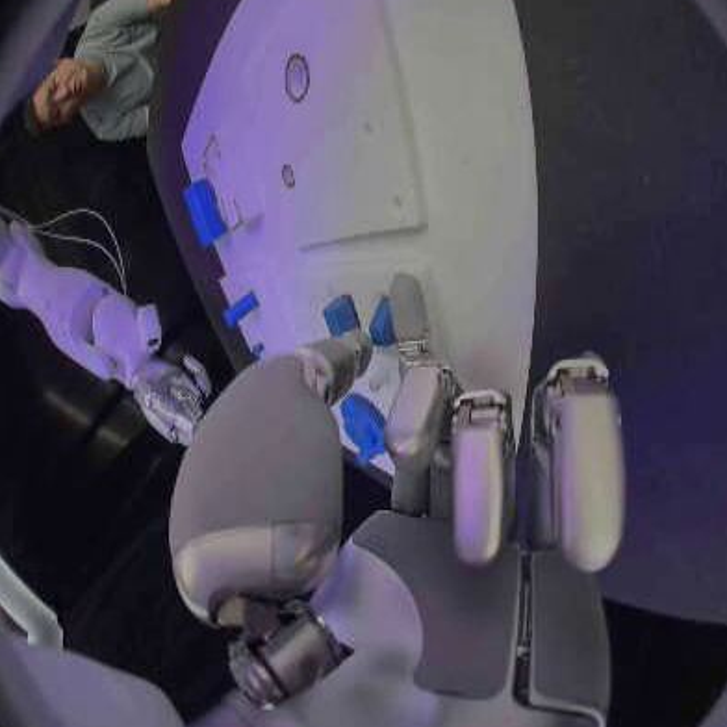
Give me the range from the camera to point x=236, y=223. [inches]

roughly 7.8 inches

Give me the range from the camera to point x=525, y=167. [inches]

roughly 2.9 inches

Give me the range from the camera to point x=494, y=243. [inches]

roughly 3.8 inches

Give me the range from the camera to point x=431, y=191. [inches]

roughly 4.0 inches

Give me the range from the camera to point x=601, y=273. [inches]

roughly 2.7 inches

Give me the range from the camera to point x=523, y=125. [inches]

roughly 2.5 inches

